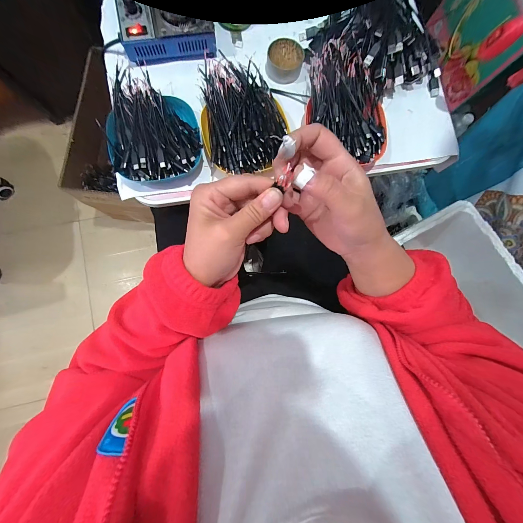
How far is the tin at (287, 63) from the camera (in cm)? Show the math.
Opposite edges: (285, 38), (285, 84)
Real span ≈ 8.3 cm
Span in pixels = 84 − 38 = 46 px
Focal length ≈ 240 px
Depth = focal length × real span / span in pixels = 240 × 8.3 / 46 = 43.3 cm
